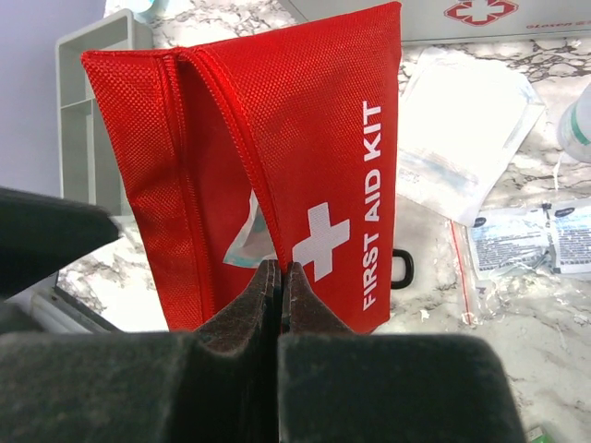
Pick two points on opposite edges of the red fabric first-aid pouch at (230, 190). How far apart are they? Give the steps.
True span ~ 12.3 cm
Edges: (132, 207), (395, 164)
Apparent span = sqrt((395 - 132)**2 + (207 - 164)**2) = 266 px
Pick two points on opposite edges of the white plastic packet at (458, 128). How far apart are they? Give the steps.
True span ~ 11.7 cm
Edges: (421, 204), (493, 61)
Apparent span = sqrt((493 - 421)**2 + (204 - 61)**2) = 160 px
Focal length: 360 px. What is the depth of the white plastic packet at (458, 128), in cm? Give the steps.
Distance = focal length * true span / apparent span = 360 * 11.7 / 160 = 26.3 cm
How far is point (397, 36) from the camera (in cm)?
16.7
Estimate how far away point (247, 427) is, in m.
0.06
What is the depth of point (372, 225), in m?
0.18
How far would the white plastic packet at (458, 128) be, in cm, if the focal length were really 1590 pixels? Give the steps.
Distance = focal length * true span / apparent span = 1590 * 11.7 / 160 = 116.3 cm
